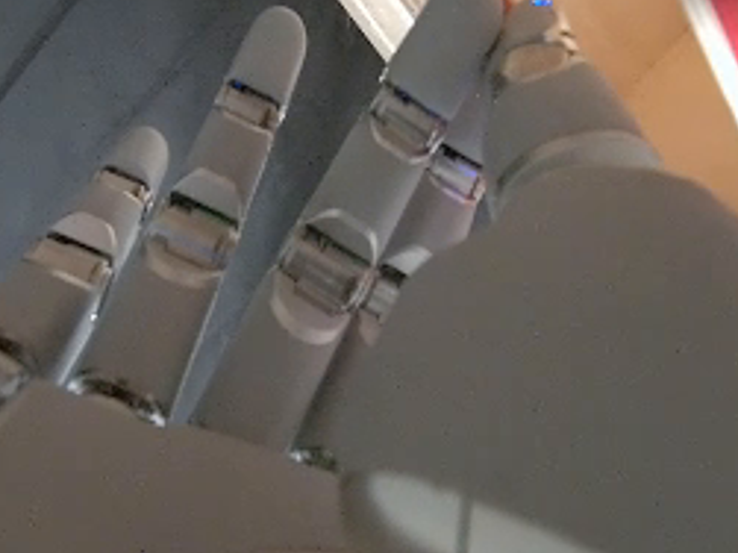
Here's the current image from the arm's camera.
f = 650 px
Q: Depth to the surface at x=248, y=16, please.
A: 60.8cm
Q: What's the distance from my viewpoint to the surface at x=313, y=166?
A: 76.6cm
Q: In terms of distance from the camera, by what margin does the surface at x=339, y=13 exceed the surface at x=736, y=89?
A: 54.3cm
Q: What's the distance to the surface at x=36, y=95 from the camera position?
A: 55.4cm
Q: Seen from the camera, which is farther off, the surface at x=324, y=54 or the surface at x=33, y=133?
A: the surface at x=324, y=54
